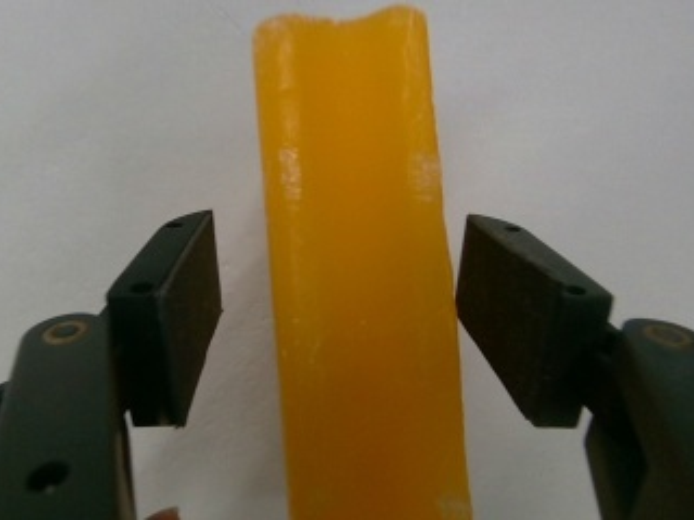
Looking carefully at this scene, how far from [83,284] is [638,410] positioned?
0.14 meters

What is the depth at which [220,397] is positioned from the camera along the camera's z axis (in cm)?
13.4

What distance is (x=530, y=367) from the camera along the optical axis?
3.24 inches

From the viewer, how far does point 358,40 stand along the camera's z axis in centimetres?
7.6

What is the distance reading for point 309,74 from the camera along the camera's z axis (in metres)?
0.08

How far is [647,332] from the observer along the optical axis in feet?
0.25

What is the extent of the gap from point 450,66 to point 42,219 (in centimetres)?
13.1

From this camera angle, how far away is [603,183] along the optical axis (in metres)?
0.15

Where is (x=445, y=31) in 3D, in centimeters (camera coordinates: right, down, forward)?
(3.0, -7.0, 14.6)

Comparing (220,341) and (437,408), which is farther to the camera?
(220,341)

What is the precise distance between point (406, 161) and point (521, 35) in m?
0.10

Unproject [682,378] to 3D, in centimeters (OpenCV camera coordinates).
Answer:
(4.4, 1.6, 6.6)

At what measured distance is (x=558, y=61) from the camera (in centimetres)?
14.9

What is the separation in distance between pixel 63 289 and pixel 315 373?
0.10m

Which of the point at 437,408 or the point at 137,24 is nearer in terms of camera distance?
the point at 437,408

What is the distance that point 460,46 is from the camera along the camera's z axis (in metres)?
0.15

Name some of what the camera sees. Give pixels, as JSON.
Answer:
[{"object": "orange block", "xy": [352, 269]}]

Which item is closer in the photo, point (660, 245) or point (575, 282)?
point (575, 282)
